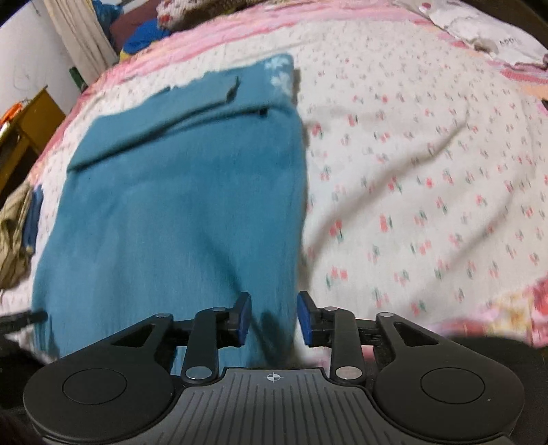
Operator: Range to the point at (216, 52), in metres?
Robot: 0.529 metres
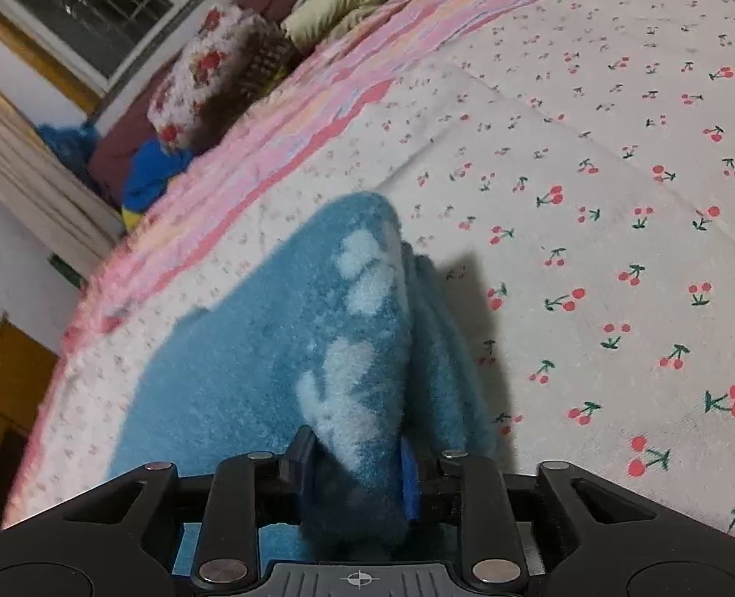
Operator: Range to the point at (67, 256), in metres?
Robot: 2.003 metres
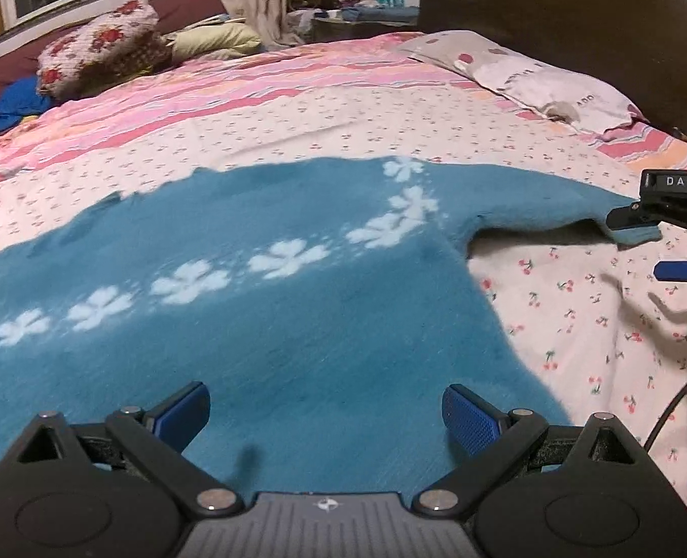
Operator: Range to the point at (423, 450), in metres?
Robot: 0.167 metres
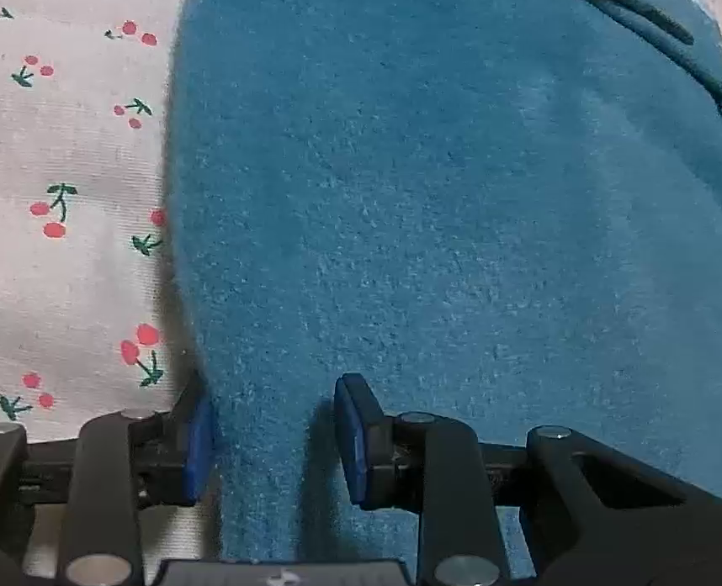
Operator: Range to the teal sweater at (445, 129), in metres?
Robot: 0.218 metres
